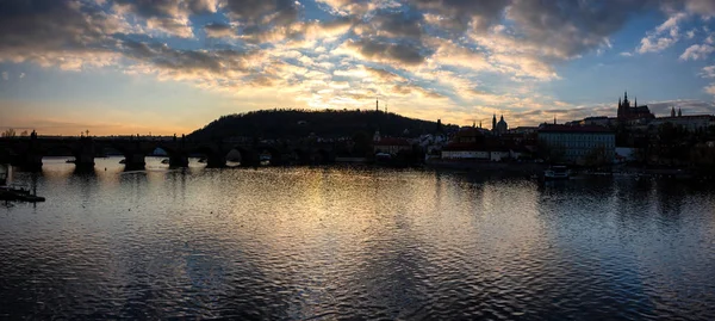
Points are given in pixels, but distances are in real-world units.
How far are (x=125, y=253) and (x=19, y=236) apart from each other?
803 cm

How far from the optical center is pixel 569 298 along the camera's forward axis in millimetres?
19234

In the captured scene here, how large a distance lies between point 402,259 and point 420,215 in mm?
15047

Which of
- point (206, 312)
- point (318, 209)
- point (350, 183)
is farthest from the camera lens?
point (350, 183)

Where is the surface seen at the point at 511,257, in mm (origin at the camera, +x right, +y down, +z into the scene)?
(7502, 4693, 25656)

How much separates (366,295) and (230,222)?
1760cm

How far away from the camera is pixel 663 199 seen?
52.4m

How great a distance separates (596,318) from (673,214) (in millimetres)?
29985

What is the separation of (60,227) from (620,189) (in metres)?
60.3

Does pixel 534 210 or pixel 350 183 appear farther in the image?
pixel 350 183

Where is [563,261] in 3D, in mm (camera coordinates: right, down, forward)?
(9689, 4774, 24875)

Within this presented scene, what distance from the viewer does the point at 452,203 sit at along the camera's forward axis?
47.6m

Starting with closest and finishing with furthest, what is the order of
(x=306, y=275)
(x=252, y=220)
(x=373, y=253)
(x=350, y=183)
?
(x=306, y=275)
(x=373, y=253)
(x=252, y=220)
(x=350, y=183)

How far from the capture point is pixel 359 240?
95.7ft

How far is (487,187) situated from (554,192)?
8045mm

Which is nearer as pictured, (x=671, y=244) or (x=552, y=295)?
(x=552, y=295)

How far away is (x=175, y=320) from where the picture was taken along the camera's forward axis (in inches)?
646

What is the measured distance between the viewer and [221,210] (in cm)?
4047

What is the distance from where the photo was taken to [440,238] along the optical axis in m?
30.2

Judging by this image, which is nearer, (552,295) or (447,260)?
(552,295)

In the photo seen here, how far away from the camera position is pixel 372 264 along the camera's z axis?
23.8 meters

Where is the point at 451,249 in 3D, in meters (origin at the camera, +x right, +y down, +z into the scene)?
(4.78, 4.57, 26.98)

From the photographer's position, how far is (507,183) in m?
74.1
